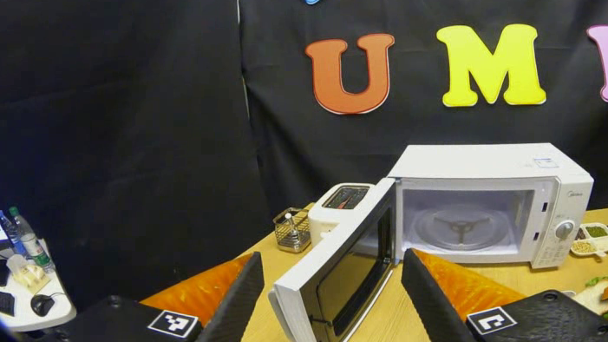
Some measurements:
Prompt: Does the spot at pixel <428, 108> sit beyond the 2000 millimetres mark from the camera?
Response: No.

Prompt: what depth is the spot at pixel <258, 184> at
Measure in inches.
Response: 40.4 inches.

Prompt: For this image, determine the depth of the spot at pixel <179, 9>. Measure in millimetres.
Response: 723 millimetres.

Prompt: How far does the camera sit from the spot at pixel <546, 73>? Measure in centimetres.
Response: 54.6 centimetres.

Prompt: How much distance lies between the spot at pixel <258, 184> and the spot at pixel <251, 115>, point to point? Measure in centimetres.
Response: 29.0 centimetres.

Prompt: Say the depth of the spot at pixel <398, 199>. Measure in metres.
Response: 0.487 metres.

